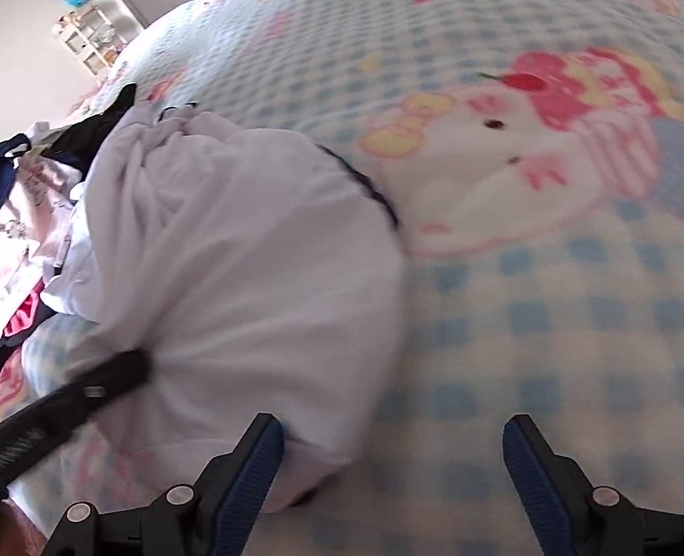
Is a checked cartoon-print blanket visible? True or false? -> True
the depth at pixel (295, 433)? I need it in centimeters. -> 13.5
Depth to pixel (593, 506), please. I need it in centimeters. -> 5.7
